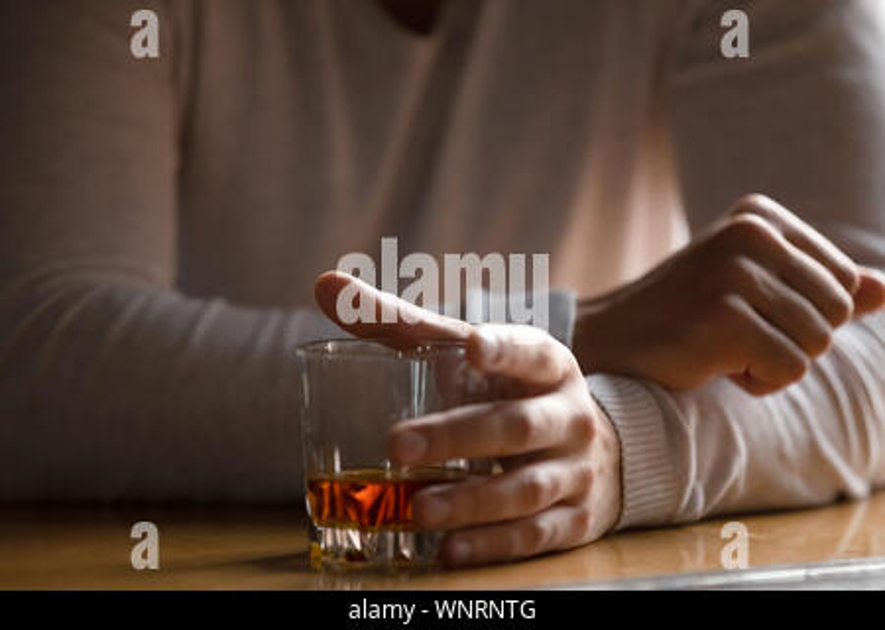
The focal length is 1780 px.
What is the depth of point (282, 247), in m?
1.00
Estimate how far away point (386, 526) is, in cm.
59.4
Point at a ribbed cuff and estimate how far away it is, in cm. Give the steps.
Location: (640, 451)
Endpoints: (618, 377), (657, 524)
Span in pixels = √((657 − 618)² + (524 − 377)²) = 152 px
Real span ≈ 6.0 cm
Distance = focal length × real span / span in pixels = 1780 × 6.0 / 152 = 70.3 cm
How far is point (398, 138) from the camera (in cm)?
101.5
